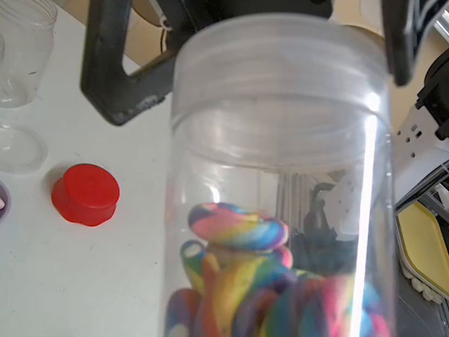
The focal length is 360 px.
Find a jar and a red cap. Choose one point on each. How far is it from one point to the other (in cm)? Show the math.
Jar: pixel (19, 9), depth ≈ 38.8 cm
Red cap: pixel (84, 194), depth ≈ 41.9 cm
Offset in the image plane ≈ 19.4 cm
Depth offset = 41.9 - 38.8 = 3.1 cm
Distance = √(offset in the image plane² + depth offset²) = √(19.4² + 3.1²) = 19.6 cm
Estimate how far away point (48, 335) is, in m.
0.344
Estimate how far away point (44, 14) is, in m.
0.410
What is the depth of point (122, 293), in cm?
41.4
